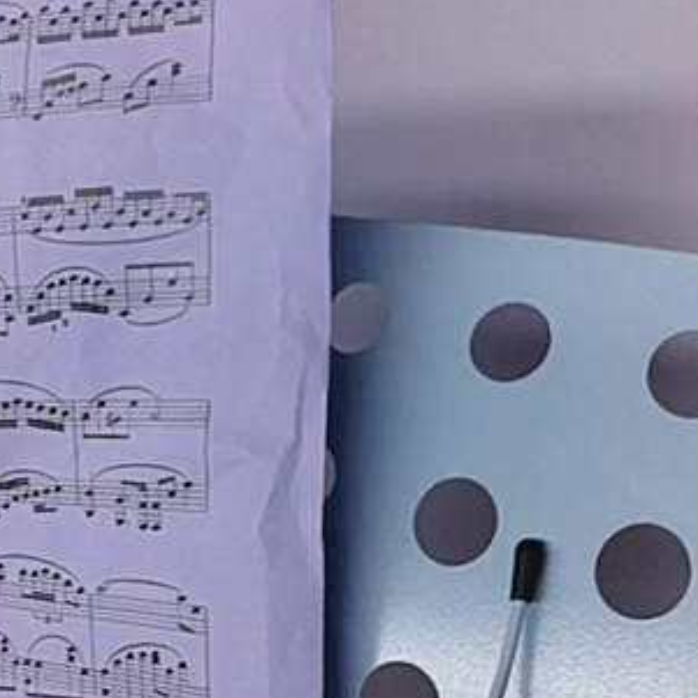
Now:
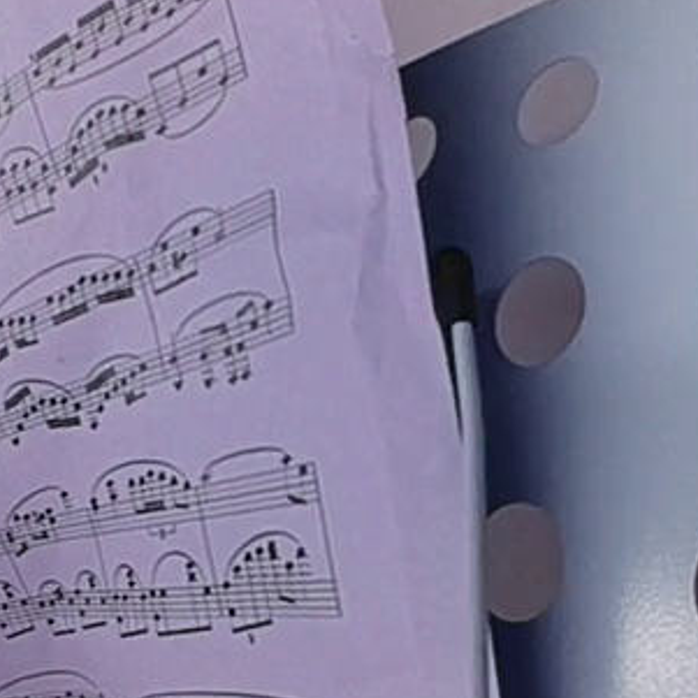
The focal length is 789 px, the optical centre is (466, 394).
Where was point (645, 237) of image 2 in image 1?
[556, 500]
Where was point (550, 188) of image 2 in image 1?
[488, 423]
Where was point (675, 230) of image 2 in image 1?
[581, 504]
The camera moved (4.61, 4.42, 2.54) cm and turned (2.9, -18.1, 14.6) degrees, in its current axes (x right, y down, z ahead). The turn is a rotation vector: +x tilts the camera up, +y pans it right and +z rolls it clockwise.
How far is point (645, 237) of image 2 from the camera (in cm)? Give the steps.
Same point in image 1: (556, 500)
Lens distortion: small
With the camera's turn undone = (556, 500) rotated by (-2.9, 18.1, -14.6) degrees = (860, 490)
Shift in y = 490 - 237 = 253 px
Pixels from centre = 490 - 394 = 96 px
Depth = (focal length * move down - pixels from centre * move ahead) / shift = (789 * 4.42 - 96 * 2.54) / 253 = (3487.38 - 243.84) / 253 = 3243.54 / 253 = 12.8 cm
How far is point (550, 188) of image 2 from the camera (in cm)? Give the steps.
Same point in image 1: (488, 423)
Lens distortion: small
With the camera's turn undone = (488, 423) rotated by (-2.9, 18.1, -14.6) degrees = (759, 426)
Shift in y = 426 - 188 = 238 px
Pixels from centre = 426 - 394 = 32 px
Depth = (focal length * move down - pixels from centre * move ahead) / shift = (789 * 4.42 - 32 * 2.54) / 238 = (3487.38 - 81.28) / 238 = 3406.1 / 238 = 14.3 cm
